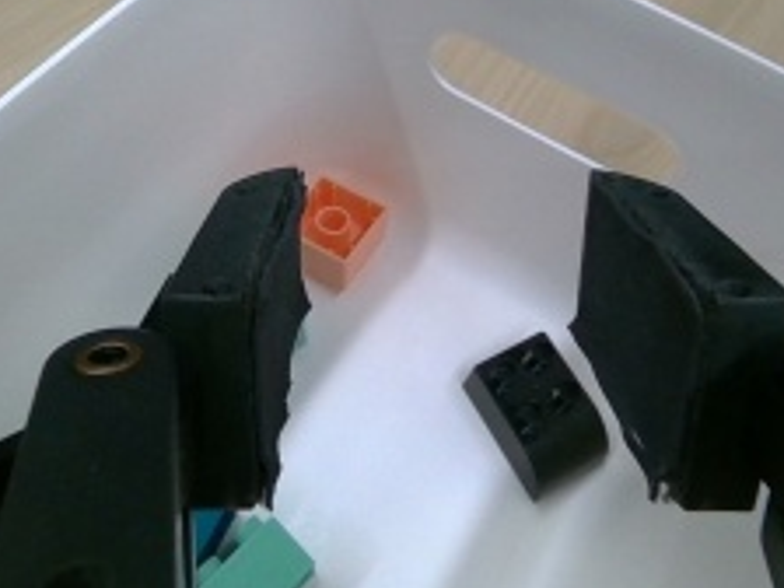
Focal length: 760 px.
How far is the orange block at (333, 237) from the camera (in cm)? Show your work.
Actual size: about 3.7 cm
Edge pixels: (314, 279), (353, 193)
Size in pixels = sqrt((353 - 314)^2 + (279 - 193)^2) = 94 px
Distance from the camera = focal length * actual size / size in pixels = 760 * 3.7 / 94 = 29.9 cm
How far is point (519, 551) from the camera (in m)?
0.25
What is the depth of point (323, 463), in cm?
26.4
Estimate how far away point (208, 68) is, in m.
0.22
